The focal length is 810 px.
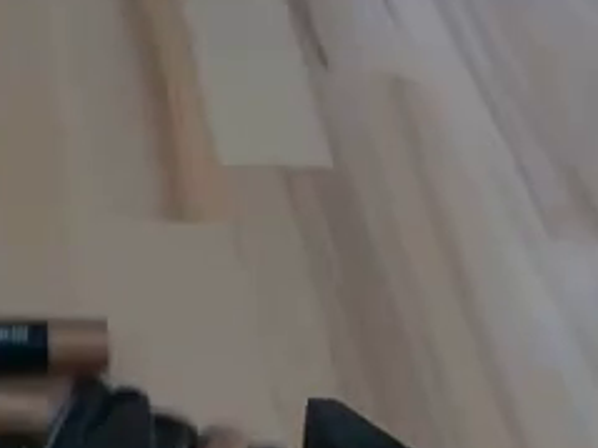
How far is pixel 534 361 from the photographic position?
10.20 inches

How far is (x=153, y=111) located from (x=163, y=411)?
115 mm

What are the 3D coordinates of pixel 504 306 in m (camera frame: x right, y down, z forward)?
(0.062, 0.026, 0.270)

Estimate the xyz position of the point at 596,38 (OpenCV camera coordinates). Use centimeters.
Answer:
(12.5, -7.9, 39.3)

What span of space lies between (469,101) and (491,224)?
0.207 feet

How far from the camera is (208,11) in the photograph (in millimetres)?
326

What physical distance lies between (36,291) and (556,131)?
0.702ft

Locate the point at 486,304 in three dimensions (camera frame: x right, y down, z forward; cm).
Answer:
(5.7, 2.6, 26.9)

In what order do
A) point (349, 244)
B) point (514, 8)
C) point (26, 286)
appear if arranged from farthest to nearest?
point (514, 8), point (349, 244), point (26, 286)

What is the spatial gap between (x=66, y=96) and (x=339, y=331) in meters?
0.121

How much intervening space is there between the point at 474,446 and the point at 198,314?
0.274ft

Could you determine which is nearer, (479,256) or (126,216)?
(126,216)

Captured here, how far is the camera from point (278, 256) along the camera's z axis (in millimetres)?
255

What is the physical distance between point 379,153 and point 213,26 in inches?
3.21

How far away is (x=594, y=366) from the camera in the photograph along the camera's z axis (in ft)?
0.870

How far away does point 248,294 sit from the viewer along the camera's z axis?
0.792 ft

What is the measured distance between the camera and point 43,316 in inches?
8.41

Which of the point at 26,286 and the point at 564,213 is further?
the point at 564,213

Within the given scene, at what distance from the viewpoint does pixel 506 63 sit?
14.17 inches

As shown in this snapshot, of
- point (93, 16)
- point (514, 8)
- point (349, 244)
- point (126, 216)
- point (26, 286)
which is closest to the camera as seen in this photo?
point (26, 286)

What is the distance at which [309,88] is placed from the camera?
1.025 ft

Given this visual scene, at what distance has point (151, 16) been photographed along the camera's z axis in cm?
31.4

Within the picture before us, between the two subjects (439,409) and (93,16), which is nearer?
(439,409)
